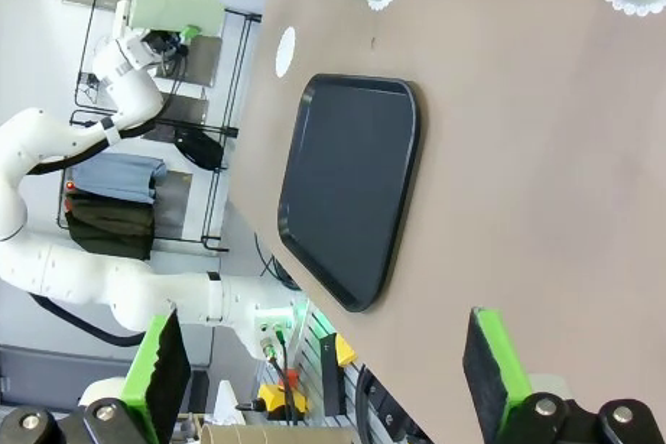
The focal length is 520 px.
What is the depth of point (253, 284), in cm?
108.7
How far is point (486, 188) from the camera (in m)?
0.419
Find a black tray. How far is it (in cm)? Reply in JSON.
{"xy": [359, 125], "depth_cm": 64.3}
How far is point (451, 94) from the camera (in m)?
0.481
